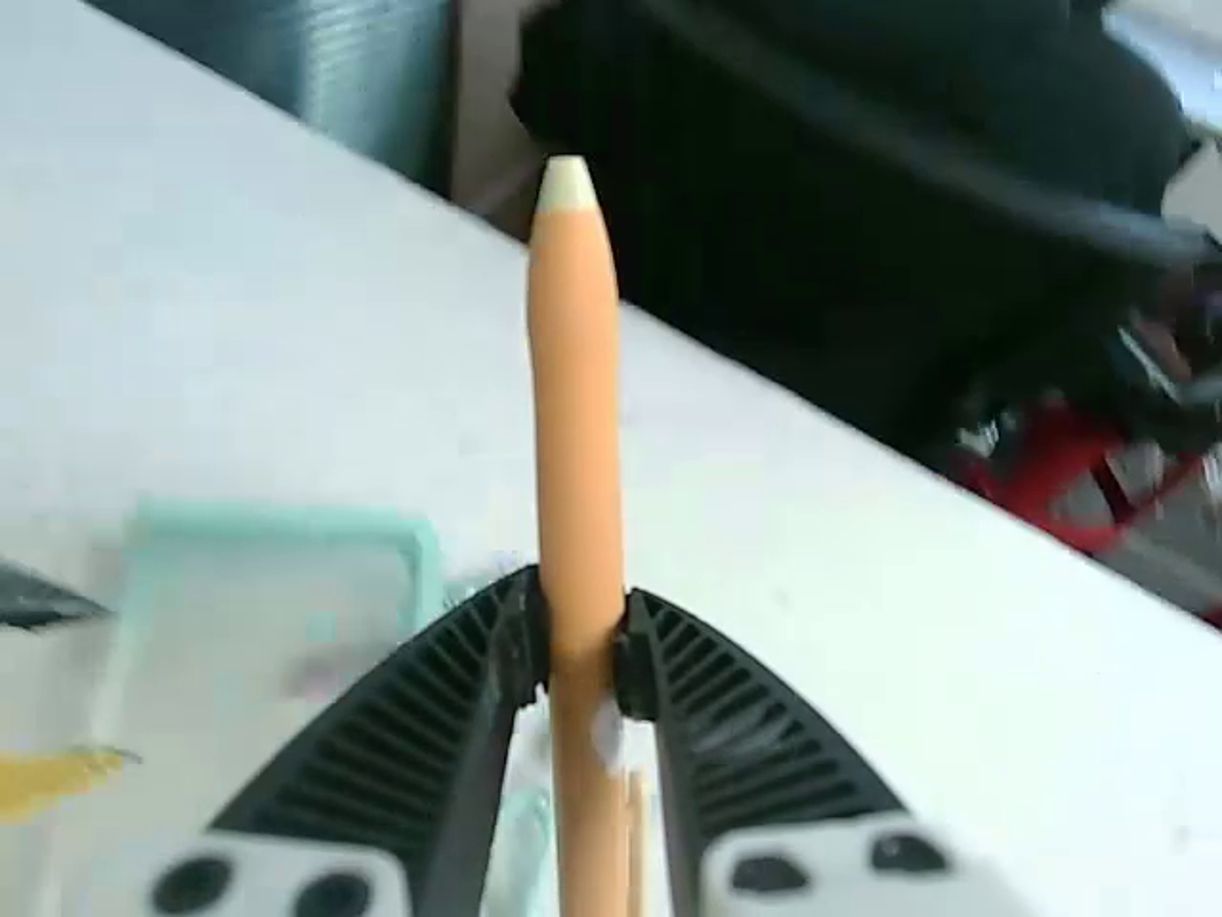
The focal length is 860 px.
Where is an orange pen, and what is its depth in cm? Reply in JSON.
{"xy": [569, 287], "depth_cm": 11.7}
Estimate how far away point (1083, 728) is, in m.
0.44
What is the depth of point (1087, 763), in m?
0.43
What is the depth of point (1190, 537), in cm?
164.9
